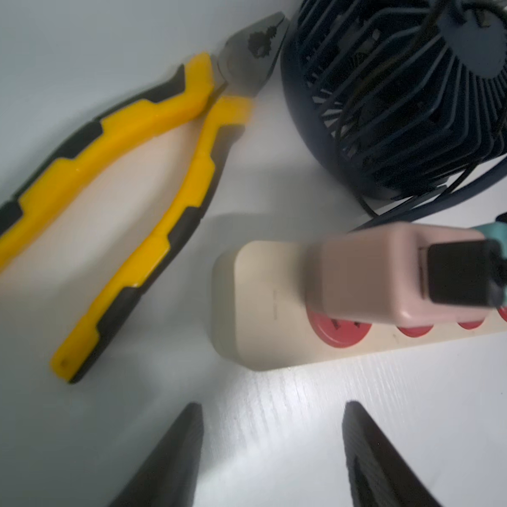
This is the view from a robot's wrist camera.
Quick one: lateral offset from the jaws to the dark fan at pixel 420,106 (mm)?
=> 61 millimetres to the right
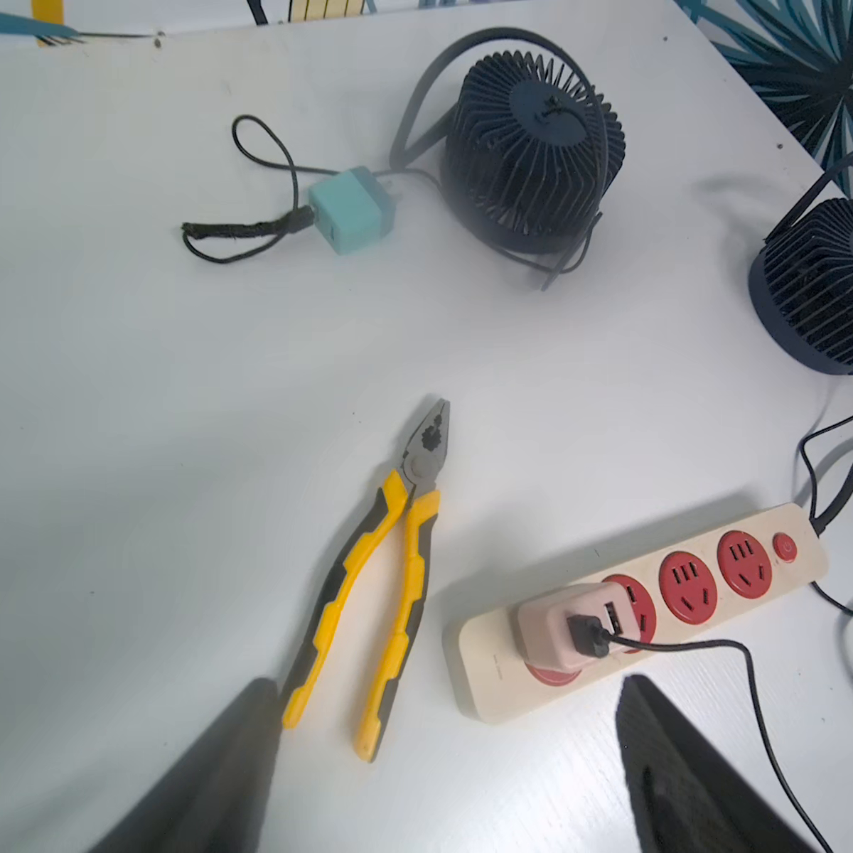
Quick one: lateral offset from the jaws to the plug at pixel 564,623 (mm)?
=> 48 millimetres to the right
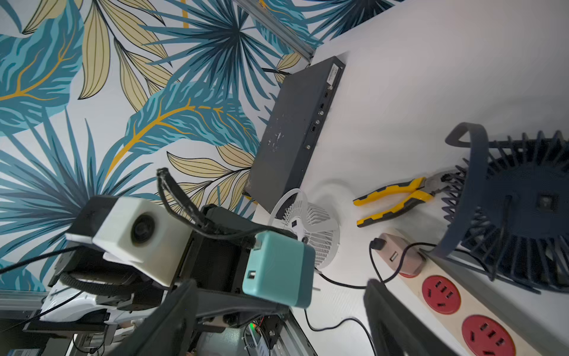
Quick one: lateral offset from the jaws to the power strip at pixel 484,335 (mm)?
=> 199 millimetres to the right
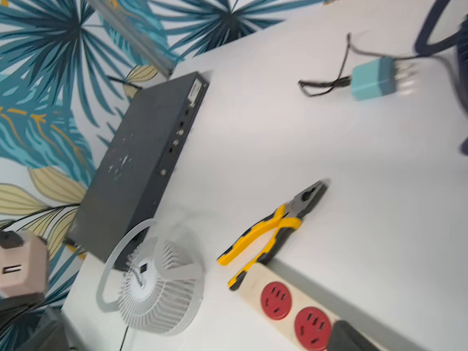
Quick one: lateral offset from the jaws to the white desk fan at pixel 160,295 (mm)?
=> 51 millimetres to the left
